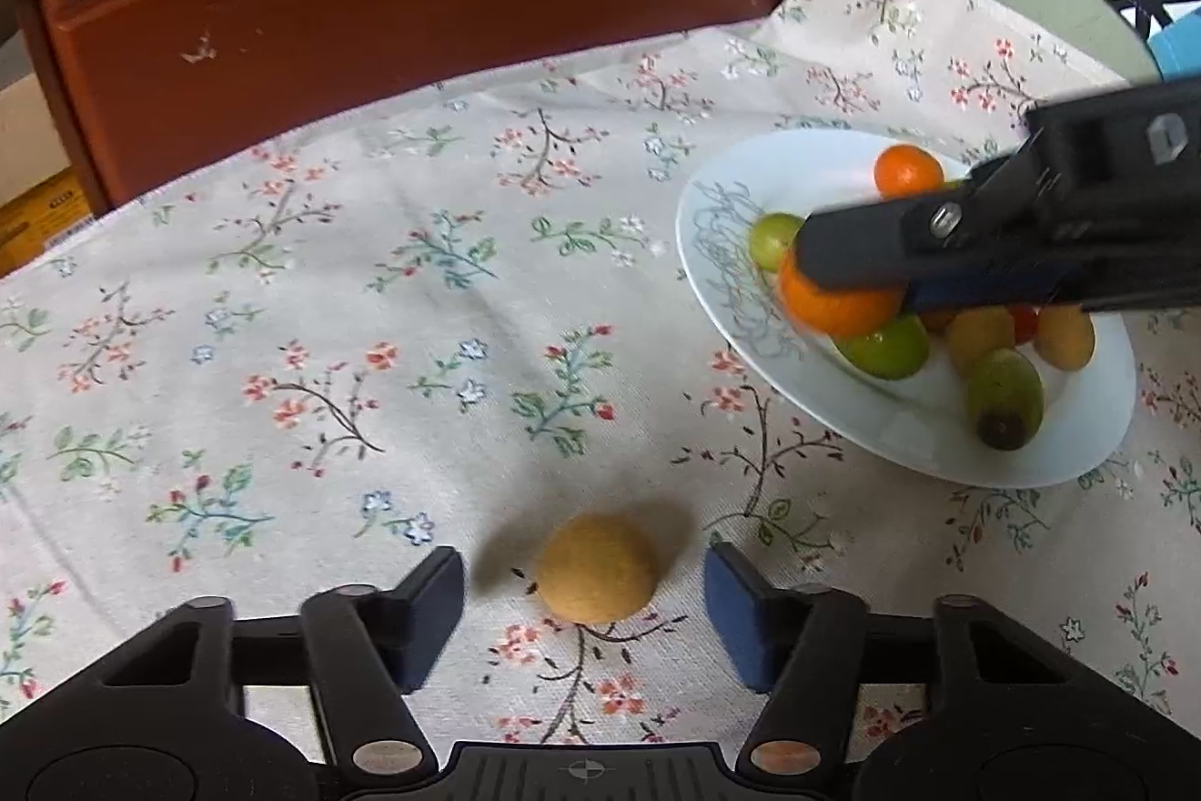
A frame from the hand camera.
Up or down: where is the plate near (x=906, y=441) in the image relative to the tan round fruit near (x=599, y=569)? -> Up.
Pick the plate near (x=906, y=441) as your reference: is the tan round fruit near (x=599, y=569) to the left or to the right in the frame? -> Left.
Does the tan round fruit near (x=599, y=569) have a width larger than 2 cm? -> Yes.
